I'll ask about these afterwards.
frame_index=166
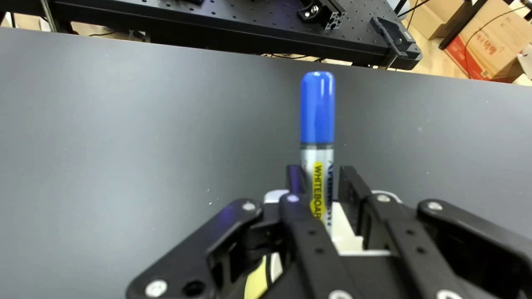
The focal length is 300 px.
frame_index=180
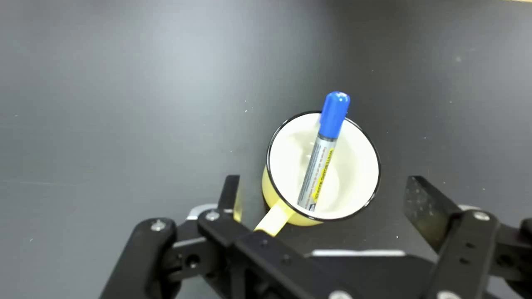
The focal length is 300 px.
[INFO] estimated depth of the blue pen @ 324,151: 21.8 cm
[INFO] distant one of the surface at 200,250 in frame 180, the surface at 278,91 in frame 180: the surface at 278,91 in frame 180
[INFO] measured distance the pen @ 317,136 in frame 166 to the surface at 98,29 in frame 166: 39.5 cm
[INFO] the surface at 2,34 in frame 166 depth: 31.0 cm
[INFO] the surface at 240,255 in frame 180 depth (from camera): 9.0 cm
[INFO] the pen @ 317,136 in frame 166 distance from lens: 15.9 cm
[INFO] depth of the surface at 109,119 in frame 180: 32.4 cm
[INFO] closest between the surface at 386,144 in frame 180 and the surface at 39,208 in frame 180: the surface at 39,208 in frame 180
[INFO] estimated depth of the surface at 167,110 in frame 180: 33.7 cm
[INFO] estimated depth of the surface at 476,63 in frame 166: 226.3 cm
